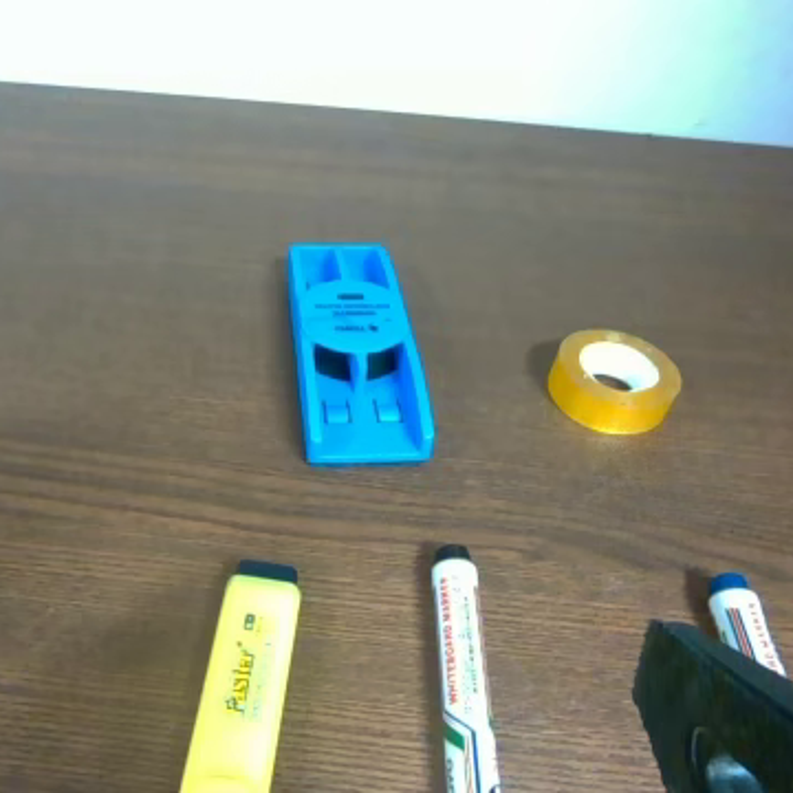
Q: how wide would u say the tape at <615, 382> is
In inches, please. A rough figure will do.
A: 2 in
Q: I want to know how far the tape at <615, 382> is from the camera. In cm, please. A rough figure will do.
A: 34 cm
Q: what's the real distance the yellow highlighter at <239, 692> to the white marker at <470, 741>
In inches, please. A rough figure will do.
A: 3 in
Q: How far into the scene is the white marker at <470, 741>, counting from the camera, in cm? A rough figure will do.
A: 21 cm
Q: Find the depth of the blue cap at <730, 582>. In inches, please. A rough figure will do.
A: 10 in
